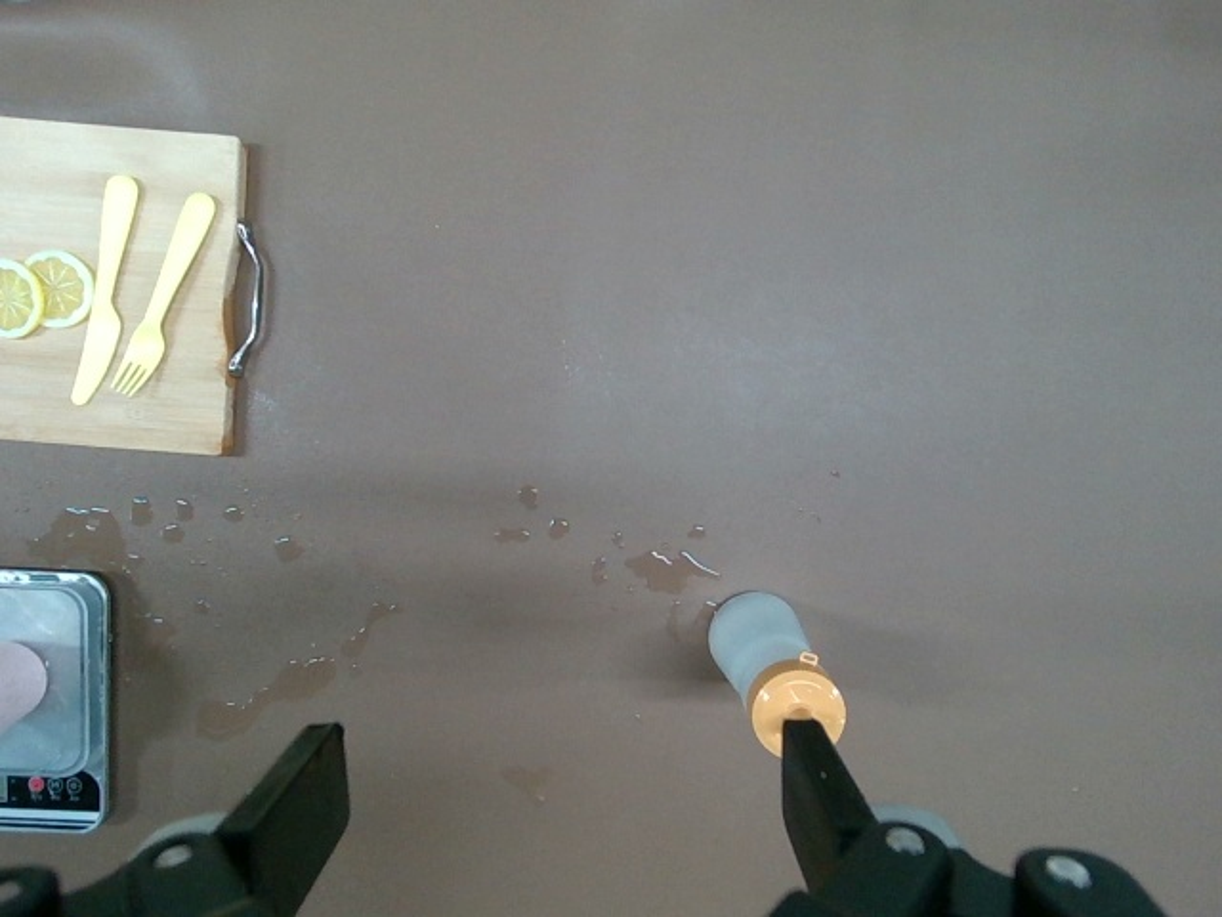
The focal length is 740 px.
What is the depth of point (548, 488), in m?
0.571
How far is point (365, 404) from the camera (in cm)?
57.2
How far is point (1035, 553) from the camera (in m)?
0.566
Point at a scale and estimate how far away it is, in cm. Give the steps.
Pixel: (52, 612)
Edges: (55, 572), (55, 830)
Size in the image = 830 − 572 = 258 px
Actual size ≈ 20.3 cm
Distance from the camera = focal length × actual size / size in the image = 740 × 20.3 / 258 = 58.2 cm
